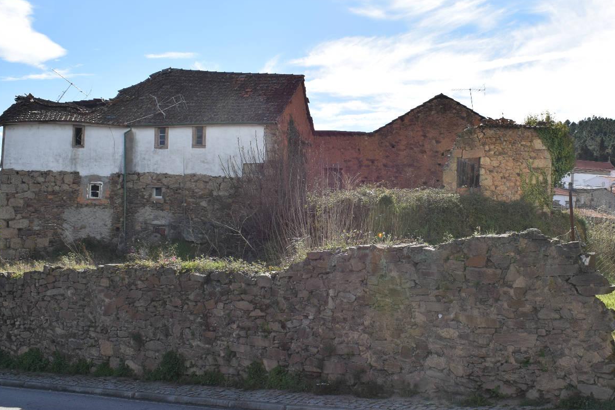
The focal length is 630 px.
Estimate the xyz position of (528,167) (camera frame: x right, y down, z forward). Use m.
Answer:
(7.14, -1.20, 19.79)

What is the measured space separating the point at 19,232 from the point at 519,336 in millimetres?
25627

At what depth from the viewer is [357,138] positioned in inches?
1066

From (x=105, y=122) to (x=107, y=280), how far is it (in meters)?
16.9

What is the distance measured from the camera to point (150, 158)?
27.9 m

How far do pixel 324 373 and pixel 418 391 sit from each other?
1.61 metres

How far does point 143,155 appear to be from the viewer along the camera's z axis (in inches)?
1103

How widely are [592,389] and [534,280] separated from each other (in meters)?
1.54

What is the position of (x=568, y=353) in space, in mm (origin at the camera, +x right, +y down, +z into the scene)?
(3373, 1926, 7930)

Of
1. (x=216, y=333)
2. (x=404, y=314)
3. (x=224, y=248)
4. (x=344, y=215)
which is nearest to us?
(x=404, y=314)

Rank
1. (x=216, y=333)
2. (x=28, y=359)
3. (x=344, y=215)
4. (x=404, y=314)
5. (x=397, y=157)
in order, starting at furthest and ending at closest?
(x=397, y=157), (x=344, y=215), (x=28, y=359), (x=216, y=333), (x=404, y=314)

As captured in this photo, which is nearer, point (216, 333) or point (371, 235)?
point (216, 333)

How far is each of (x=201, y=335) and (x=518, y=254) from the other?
6.02 m

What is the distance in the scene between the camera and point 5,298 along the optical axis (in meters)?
15.2

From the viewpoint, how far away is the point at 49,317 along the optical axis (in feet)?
46.8

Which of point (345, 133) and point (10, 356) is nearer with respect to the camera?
point (10, 356)

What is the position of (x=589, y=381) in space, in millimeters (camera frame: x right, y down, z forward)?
(3604, 2261, 7827)

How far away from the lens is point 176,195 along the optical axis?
2740 centimetres

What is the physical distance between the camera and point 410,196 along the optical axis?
17968 mm

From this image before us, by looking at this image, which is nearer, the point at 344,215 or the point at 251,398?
the point at 251,398

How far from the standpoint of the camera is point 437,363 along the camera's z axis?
29.4 feet

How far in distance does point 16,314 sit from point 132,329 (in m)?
3.87

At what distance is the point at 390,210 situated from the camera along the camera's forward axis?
17.5m
